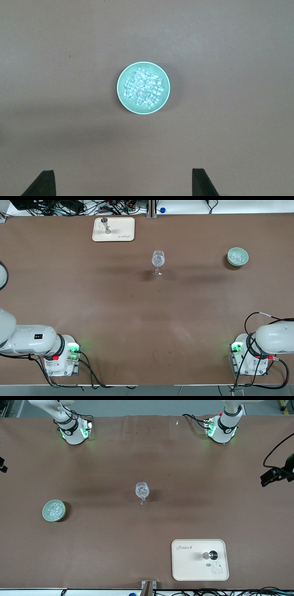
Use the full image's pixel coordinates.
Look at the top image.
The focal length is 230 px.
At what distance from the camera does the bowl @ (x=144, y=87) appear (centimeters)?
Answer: 62 centimeters
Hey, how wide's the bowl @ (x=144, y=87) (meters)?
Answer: 0.14 meters
